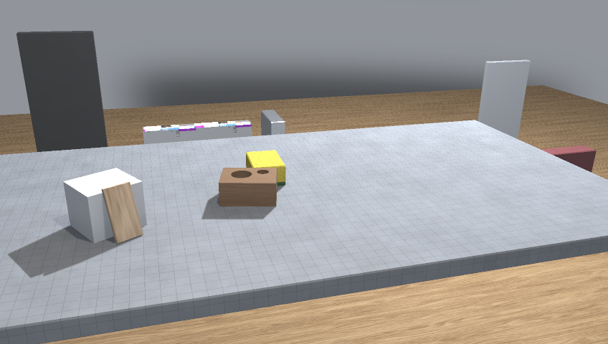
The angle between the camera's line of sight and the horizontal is 21 deg.
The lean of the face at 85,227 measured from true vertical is 0 deg.
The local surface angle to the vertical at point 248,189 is 0 deg.
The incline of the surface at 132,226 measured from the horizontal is 73 deg.
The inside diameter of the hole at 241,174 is 37 mm.
